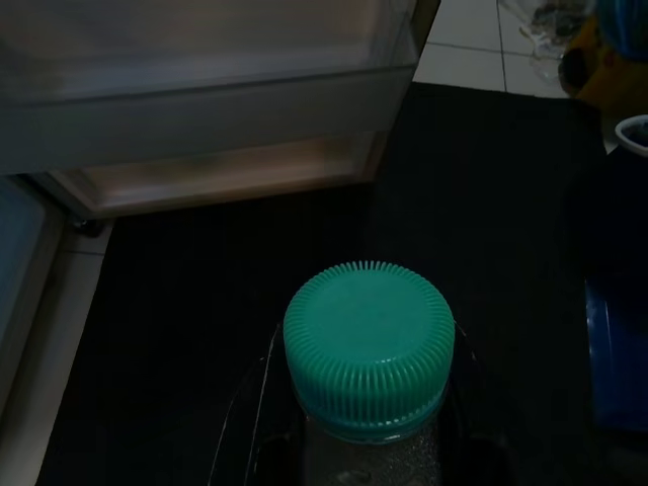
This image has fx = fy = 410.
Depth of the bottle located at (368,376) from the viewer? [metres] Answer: The bottle located at (368,376) sits about 0.062 metres away.
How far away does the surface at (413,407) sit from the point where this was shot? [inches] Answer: I'd say 2.5 inches.
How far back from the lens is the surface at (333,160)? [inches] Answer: I'd say 28.4 inches.
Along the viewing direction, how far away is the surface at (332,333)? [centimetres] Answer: Its depth is about 6.8 centimetres.
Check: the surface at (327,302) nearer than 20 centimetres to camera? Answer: yes
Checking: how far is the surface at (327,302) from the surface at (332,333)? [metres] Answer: It comes to 0.007 metres.
